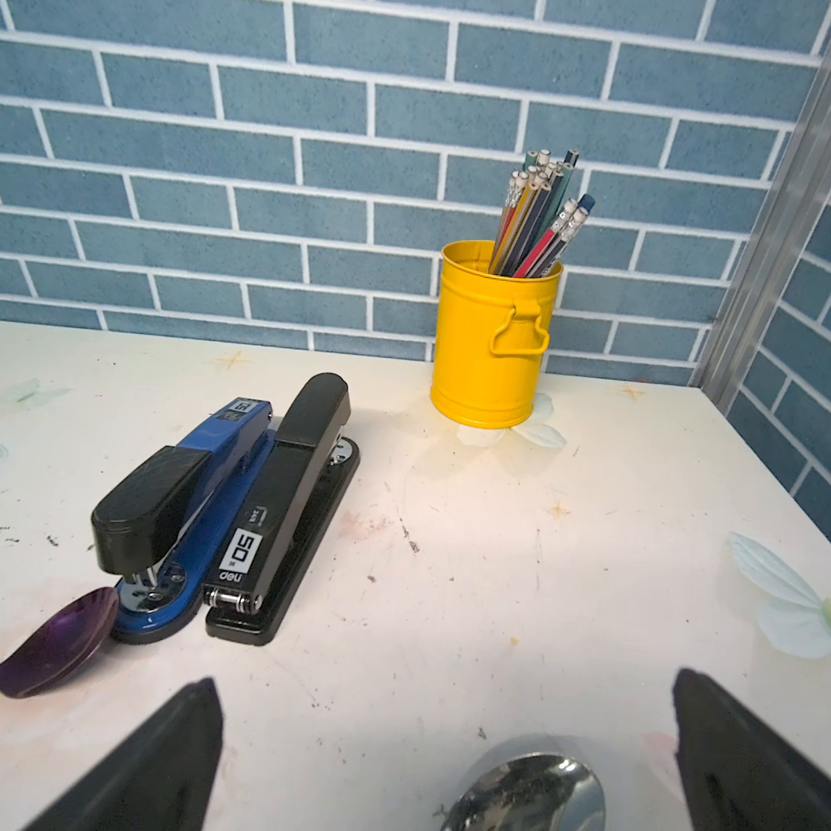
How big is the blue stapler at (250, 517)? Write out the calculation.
Actual size ≈ 12.7 cm
Edges: (95, 549), (341, 499)
Size in the image = √((341 - 95)² + (549 - 499)²) = 251 px
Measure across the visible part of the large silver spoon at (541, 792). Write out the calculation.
Actual size ≈ 5.4 cm
Edges: (465, 792), (602, 792)
Size in the image = 602 - 465 = 137 px
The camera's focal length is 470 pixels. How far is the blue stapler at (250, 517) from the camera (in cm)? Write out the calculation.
Depth = focal length · actual size / size in the image = 470 · 12.7 / 251 = 23.8 cm
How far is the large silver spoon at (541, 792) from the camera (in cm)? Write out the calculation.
Depth = focal length · actual size / size in the image = 470 · 5.4 / 137 = 18.5 cm
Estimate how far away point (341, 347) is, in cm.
50.0
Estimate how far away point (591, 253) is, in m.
0.449
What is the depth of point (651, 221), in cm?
43.4
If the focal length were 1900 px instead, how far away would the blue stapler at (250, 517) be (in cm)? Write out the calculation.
Depth = focal length · actual size / size in the image = 1900 · 12.7 / 251 = 96.1 cm
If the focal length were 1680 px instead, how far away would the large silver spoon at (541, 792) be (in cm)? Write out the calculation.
Depth = focal length · actual size / size in the image = 1680 · 5.4 / 137 = 66.2 cm
